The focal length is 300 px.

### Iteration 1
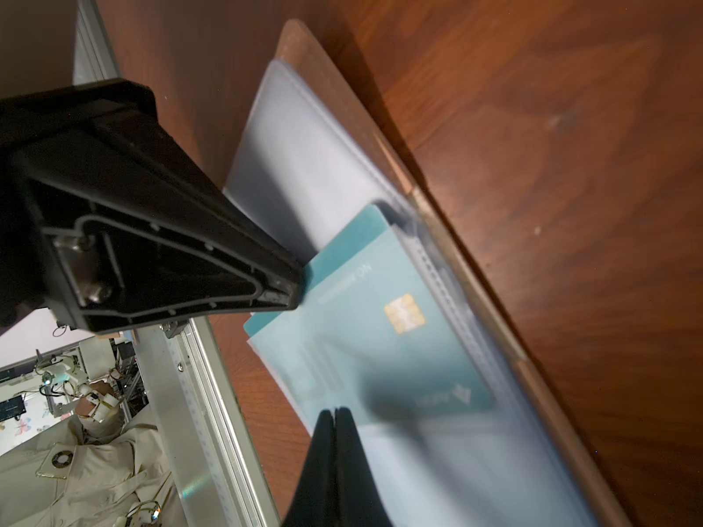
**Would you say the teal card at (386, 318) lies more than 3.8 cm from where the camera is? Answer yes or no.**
yes

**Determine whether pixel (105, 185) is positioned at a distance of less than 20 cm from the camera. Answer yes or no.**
yes

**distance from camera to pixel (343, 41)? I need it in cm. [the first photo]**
7.9 cm

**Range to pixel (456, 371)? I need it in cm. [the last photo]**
8.0 cm


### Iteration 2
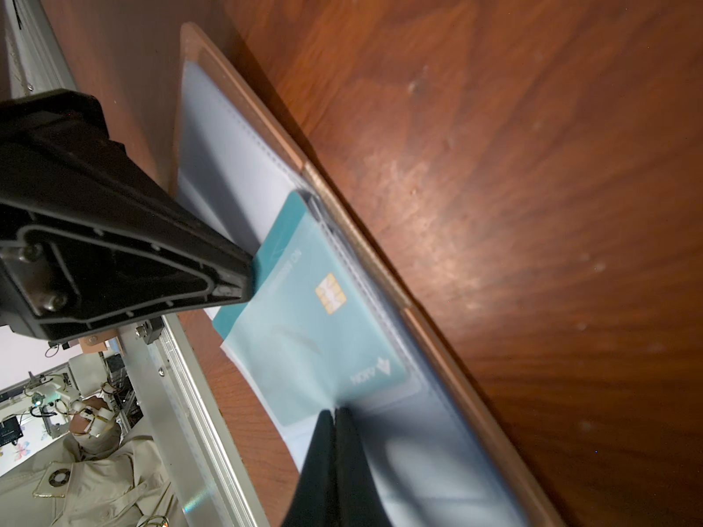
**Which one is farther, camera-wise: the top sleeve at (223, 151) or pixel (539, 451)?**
the top sleeve at (223, 151)

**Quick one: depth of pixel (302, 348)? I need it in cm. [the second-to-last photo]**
12.8 cm

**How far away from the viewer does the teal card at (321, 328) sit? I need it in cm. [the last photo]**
9.0 cm

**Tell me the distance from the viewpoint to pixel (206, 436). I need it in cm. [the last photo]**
27.3 cm

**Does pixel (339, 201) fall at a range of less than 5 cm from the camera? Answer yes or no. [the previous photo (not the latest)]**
no

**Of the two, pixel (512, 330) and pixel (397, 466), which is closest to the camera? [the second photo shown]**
pixel (512, 330)

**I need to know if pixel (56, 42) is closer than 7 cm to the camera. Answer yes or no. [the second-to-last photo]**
no

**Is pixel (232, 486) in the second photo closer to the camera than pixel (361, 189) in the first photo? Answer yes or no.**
no

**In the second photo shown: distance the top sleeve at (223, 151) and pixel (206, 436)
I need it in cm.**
27.1 cm

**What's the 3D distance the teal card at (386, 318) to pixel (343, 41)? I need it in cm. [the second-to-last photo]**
7.3 cm

